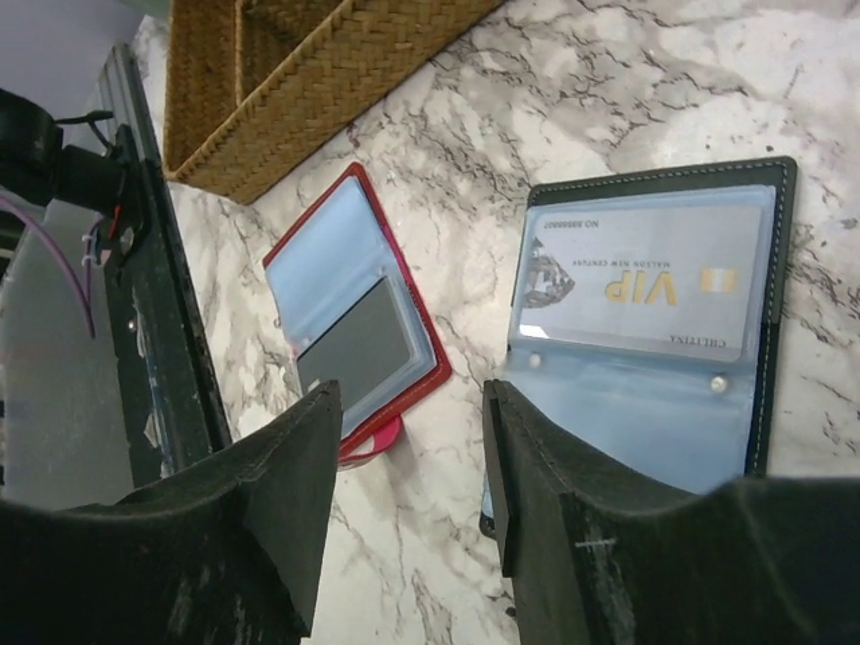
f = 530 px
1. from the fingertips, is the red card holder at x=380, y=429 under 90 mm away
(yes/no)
no
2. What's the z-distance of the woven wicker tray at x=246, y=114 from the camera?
Looks like 320 mm.
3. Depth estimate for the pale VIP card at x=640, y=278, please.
The camera is 196 mm from the pale VIP card at x=640, y=278.
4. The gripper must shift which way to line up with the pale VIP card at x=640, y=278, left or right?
For the pale VIP card at x=640, y=278, it's right.
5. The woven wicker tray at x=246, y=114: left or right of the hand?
Pretty sure it's left.
